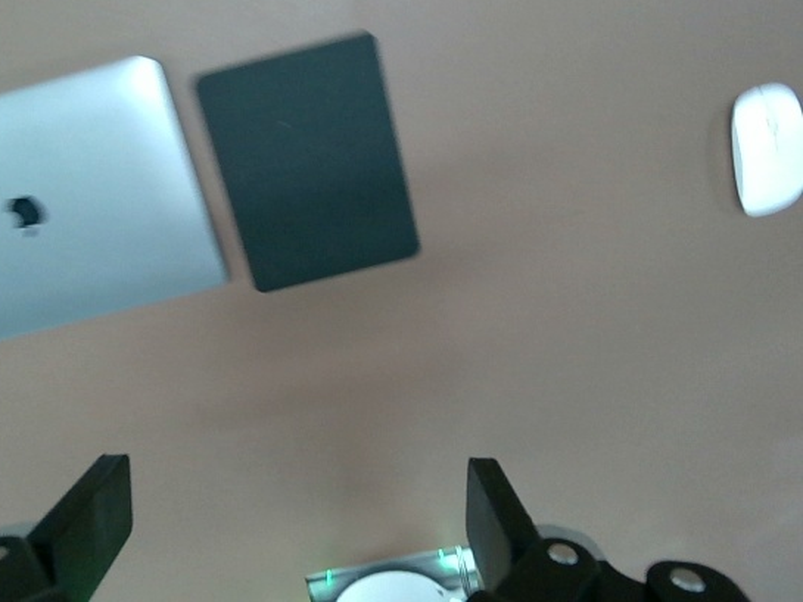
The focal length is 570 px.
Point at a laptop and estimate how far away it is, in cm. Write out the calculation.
Position in the image: (34, 208)
Edges: (0, 95), (64, 323)
Apparent span = √((64 − 0)² + (323 − 95)²) = 237 px
Real span ≈ 21.3 cm
Distance = focal length × real span / apparent span = 570 × 21.3 / 237 = 51.2 cm
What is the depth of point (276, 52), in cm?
48.4
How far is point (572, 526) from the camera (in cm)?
65.1
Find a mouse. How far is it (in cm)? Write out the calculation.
Position in the image: (768, 117)
Edges: (767, 84), (767, 214)
Apparent span = 214 − 84 = 130 px
Real span ≈ 12.0 cm
Distance = focal length × real span / apparent span = 570 × 12.0 / 130 = 52.6 cm
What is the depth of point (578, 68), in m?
0.49
